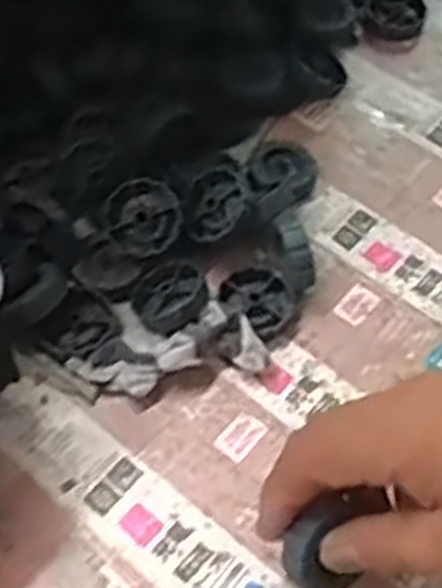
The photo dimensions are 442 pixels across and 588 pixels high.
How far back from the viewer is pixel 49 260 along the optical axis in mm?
474

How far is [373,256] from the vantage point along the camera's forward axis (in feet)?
1.66

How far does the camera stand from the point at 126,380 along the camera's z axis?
45.4cm

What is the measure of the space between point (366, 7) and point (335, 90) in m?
0.08

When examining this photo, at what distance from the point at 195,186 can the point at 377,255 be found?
106mm

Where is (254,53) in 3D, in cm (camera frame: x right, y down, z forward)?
(1.9, -14.0, 53.7)

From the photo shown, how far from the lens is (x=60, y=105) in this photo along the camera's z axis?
524 millimetres

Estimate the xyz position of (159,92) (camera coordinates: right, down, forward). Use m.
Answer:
(-0.035, -0.114, 0.524)

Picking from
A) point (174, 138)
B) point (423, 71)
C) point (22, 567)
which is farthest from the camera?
point (423, 71)

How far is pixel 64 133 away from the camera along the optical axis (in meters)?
0.52

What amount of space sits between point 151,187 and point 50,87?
0.335ft

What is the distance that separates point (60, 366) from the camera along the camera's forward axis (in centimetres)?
46.0

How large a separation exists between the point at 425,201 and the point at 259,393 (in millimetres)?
152

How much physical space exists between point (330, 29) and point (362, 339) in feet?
0.66

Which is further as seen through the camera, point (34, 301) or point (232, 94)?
point (232, 94)

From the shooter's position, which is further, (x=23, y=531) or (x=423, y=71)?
(x=423, y=71)

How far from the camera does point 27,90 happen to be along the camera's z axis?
1.717 feet

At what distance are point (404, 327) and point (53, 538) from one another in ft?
0.66

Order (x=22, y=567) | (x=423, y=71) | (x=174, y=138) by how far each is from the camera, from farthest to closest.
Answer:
(x=423, y=71)
(x=174, y=138)
(x=22, y=567)

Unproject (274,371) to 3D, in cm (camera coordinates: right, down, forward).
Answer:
(2.7, 3.8, 46.6)

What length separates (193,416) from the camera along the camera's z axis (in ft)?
1.49

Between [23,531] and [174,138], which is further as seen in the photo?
[174,138]

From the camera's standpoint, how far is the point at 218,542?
42.2 centimetres
